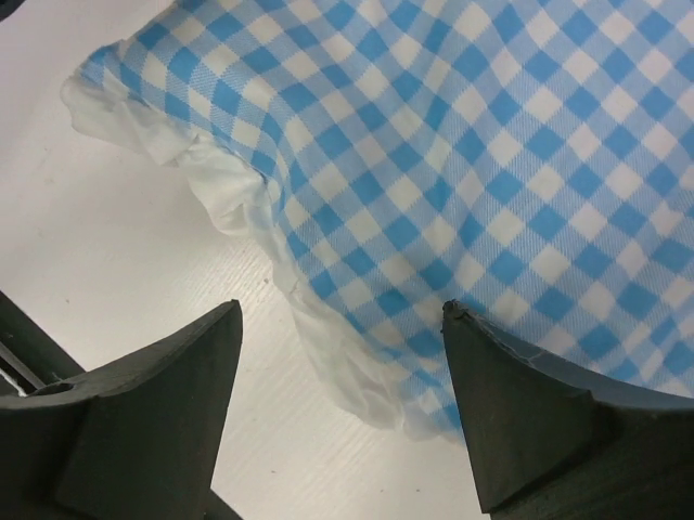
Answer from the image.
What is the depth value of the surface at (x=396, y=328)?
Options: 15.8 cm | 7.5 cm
15.8 cm
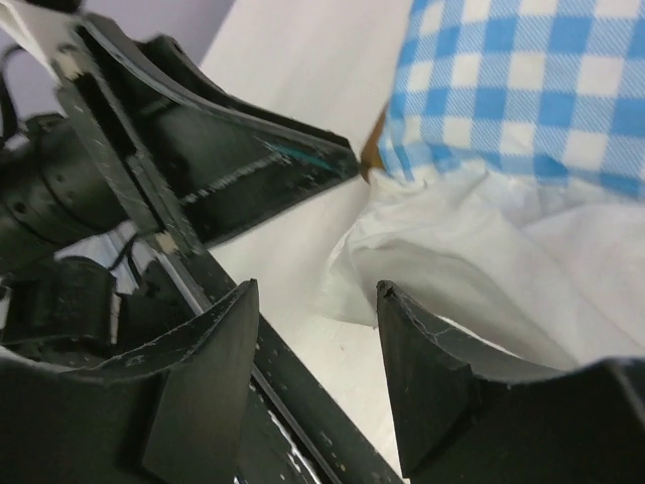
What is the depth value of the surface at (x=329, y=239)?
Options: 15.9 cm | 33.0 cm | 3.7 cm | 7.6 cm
33.0 cm
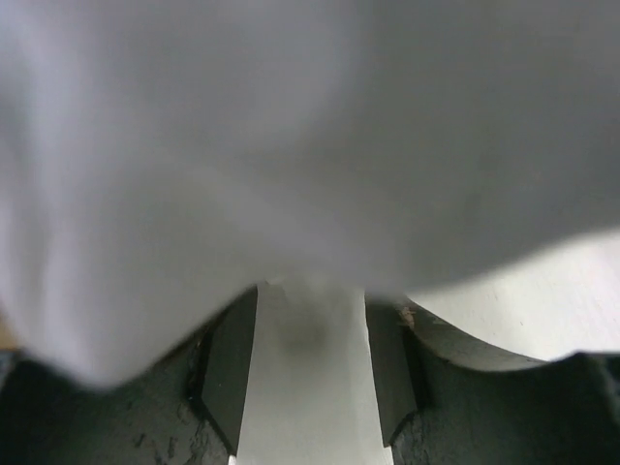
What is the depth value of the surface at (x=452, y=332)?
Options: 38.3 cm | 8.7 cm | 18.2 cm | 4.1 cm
8.7 cm
